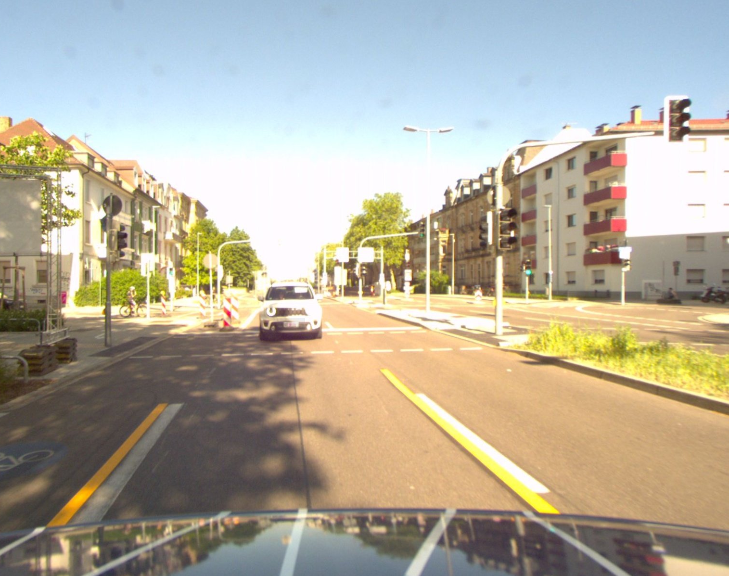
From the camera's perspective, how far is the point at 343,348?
37.9 feet

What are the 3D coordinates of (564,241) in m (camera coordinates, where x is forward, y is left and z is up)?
(46.66, -19.04, 4.56)

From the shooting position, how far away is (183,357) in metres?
9.96

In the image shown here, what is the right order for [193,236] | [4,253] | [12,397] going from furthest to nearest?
[193,236]
[4,253]
[12,397]

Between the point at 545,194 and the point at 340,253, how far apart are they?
27683mm

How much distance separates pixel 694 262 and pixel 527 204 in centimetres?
1721

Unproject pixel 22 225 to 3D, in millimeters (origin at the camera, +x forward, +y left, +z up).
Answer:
(7817, 6845, 1239)

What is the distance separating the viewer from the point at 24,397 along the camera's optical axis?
6246 mm

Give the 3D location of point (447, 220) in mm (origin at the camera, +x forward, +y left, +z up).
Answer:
(76473, -12971, 11254)

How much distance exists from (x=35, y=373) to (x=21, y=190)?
12.2 ft

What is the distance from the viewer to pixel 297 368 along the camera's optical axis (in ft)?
28.5

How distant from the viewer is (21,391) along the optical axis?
21.1ft

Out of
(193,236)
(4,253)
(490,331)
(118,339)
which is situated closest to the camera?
(4,253)

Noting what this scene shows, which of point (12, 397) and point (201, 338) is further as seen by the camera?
point (201, 338)

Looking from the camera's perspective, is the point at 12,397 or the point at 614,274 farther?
the point at 614,274

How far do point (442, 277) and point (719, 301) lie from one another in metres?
37.4

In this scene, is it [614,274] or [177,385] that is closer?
[177,385]

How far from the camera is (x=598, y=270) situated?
1670 inches

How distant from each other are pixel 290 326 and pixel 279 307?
74 centimetres

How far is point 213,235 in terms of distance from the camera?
67.2 m

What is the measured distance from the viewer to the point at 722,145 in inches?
1623

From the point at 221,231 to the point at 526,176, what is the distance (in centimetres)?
4575

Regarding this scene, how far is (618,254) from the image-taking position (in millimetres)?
40227
